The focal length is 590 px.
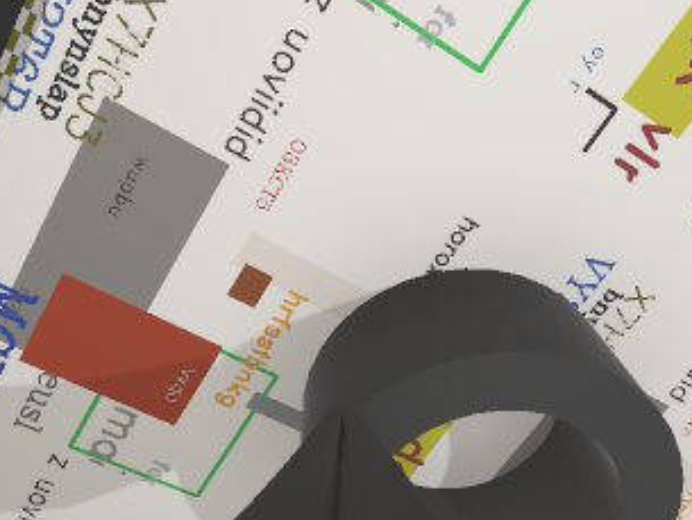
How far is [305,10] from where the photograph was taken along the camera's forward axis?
0.516 feet

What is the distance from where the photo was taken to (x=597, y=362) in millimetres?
156

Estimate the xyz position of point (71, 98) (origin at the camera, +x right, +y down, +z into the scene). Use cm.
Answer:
(-7.8, -4.6, 16.6)

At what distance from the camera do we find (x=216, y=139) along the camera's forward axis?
17.2 centimetres

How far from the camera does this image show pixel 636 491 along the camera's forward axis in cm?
17.2

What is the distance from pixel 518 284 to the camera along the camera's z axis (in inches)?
7.35

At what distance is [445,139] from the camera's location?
0.571ft

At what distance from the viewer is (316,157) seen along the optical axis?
17.6cm

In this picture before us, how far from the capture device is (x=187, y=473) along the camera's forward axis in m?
0.226

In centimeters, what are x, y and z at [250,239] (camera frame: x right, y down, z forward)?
(-3.0, -0.7, 18.6)

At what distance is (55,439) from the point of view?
217mm
